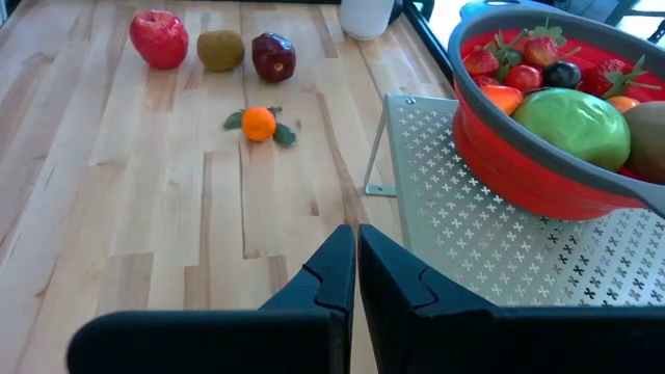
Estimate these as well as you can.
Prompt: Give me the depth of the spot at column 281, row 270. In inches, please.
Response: approximately 13.5 in

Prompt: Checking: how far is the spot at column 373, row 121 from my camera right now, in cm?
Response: approximately 49.8 cm

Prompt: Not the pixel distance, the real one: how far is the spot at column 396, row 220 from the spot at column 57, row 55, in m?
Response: approximately 0.557 m

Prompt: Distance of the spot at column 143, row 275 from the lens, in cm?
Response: approximately 32.4 cm

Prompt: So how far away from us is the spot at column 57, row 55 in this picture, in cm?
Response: approximately 50.8 cm

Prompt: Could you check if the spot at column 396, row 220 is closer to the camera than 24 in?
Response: yes

